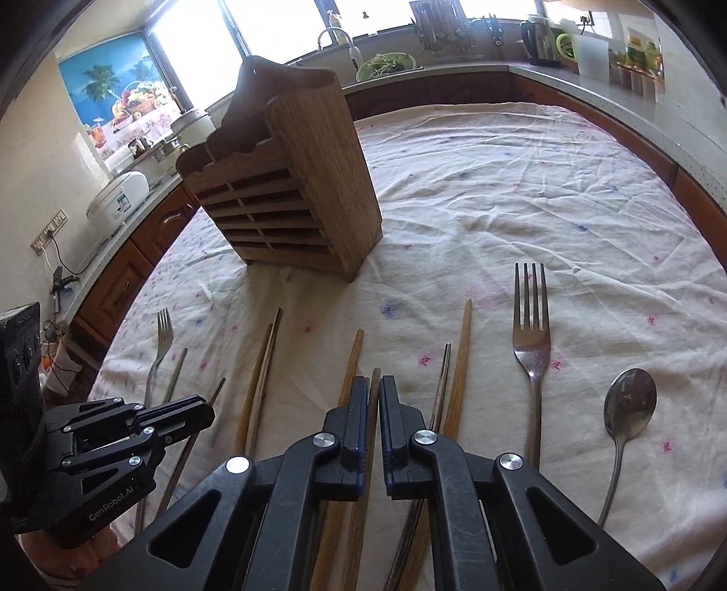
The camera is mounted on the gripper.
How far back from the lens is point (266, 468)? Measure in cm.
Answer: about 6.5 centimeters
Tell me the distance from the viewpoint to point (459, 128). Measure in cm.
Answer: about 34.1 centimeters
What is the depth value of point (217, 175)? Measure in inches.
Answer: about 6.6 inches
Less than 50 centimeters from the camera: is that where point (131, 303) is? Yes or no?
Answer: no
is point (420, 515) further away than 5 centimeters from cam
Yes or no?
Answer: yes
